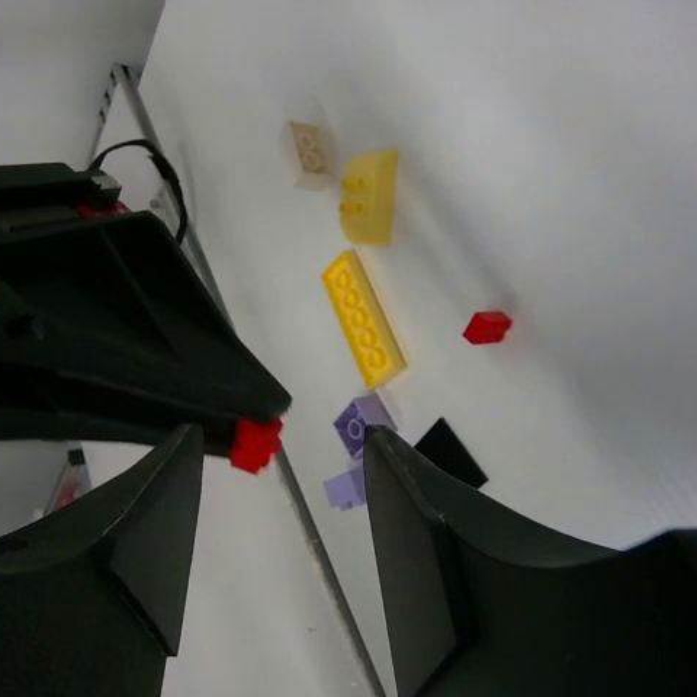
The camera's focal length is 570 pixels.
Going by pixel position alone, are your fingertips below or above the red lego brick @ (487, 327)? Below.
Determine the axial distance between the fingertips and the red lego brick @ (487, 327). Approx. 13.0 centimetres.
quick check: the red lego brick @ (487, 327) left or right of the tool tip Right.
